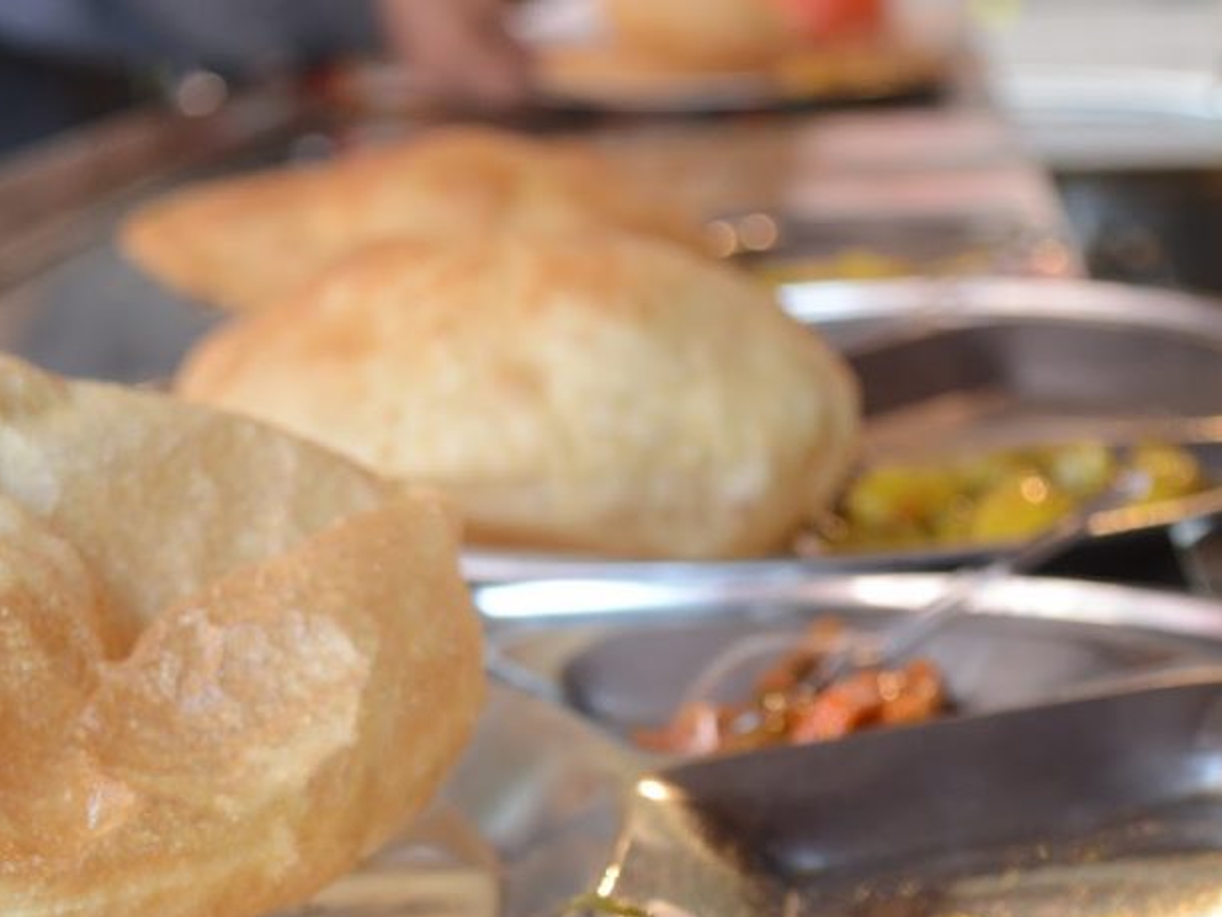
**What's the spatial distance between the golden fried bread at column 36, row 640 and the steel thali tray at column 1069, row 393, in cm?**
46.8 cm

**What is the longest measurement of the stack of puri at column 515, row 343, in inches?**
6.2 in

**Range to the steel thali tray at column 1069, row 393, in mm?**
934 mm

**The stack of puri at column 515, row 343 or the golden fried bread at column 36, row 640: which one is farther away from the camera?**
the stack of puri

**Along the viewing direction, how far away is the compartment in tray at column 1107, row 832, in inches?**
23.5 in

